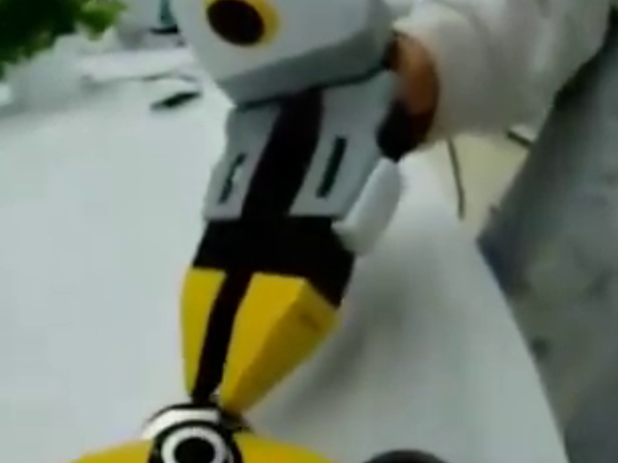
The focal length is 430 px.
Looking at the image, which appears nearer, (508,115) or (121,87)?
(508,115)

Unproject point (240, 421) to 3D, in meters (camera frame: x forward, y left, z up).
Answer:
(0.131, 0.020, -0.063)

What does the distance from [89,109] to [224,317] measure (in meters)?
0.604

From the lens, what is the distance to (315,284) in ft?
0.432

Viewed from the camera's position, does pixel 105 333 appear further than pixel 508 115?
No

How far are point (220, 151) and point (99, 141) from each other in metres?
0.154

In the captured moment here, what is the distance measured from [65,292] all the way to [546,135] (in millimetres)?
330

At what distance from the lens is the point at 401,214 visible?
1.056 feet

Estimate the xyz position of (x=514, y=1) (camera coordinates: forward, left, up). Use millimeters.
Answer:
(213, -135, 135)

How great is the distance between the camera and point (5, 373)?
5.72 inches

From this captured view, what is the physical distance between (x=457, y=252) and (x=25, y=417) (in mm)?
265

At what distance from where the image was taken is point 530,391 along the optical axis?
174mm

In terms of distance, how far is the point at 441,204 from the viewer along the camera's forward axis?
1.136 ft

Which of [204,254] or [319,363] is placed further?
[319,363]

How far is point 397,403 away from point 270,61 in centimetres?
14.4

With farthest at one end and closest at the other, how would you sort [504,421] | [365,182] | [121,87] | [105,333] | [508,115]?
[121,87]
[508,115]
[105,333]
[504,421]
[365,182]

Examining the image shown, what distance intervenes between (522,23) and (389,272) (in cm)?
17.3

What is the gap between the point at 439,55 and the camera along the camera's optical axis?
19.6cm

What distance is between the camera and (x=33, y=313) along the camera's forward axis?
0.601 ft

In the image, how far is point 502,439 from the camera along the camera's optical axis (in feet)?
0.492

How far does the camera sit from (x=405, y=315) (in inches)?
8.55

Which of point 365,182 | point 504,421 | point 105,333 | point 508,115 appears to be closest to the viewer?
point 365,182

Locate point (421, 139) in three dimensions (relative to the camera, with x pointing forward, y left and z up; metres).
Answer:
(0.215, -0.060, 0.046)
